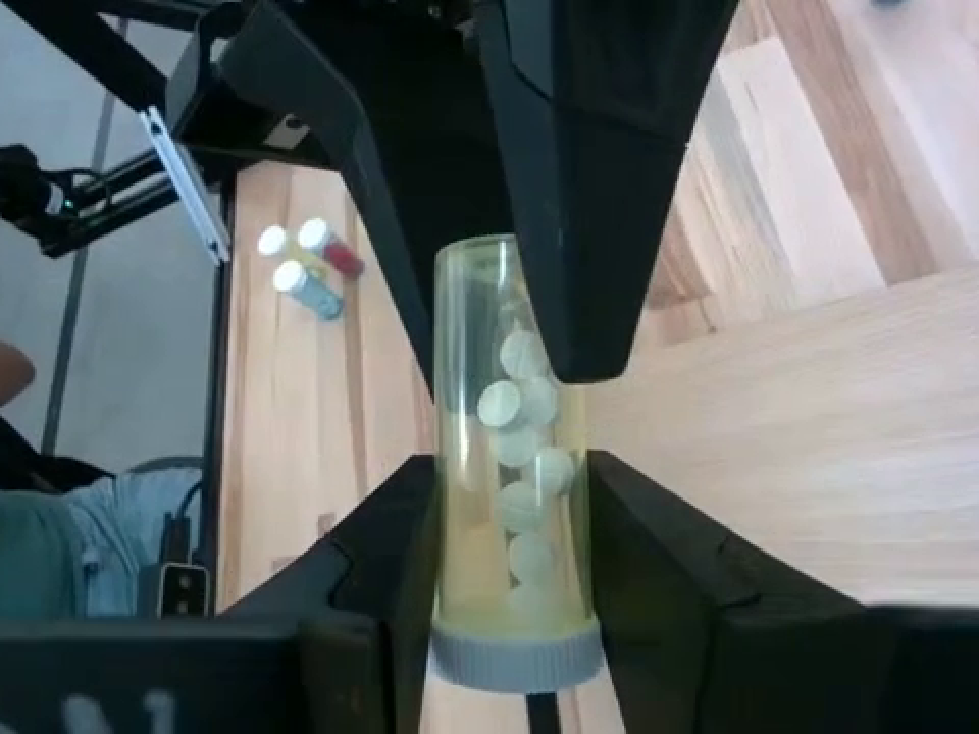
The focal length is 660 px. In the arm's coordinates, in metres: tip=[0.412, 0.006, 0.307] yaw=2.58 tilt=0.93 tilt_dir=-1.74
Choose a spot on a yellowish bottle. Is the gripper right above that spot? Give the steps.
Yellowish bottle: at (517, 628)
Where the gripper would land: (510, 481)
Gap right in the picture ≈ 0.005 m
Gap up in the picture ≈ -0.024 m
Picture right, in the arm's axes = (cos(yaw), sin(yaw)) = (cos(2.58), sin(2.58)) = (-0.846, 0.533)
Picture up, in the arm's axes = (-sin(yaw), cos(yaw)) = (-0.533, -0.846)
Move = gap right × picture right + gap up × picture up = 0.005 × (-0.846, 0.533) + (-0.024) × (-0.533, -0.846) = (0.009, 0.023) m
Target = tip + move = (0.412, 0.006) + (0.009, 0.023) = (0.421, 0.029) m
Length of the move = √(0.009² + 0.023²) = 0.025 m
Lined up (within 0.02 m)? 0.025 ≥ 0.02, so no
